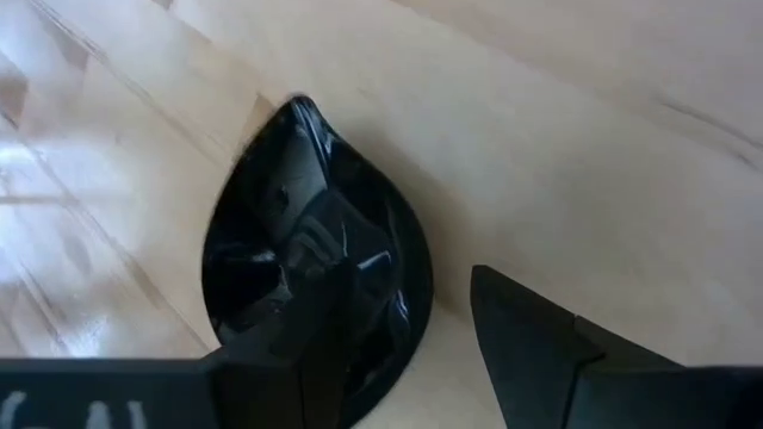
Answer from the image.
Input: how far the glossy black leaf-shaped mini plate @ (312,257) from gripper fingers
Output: 0.043 m
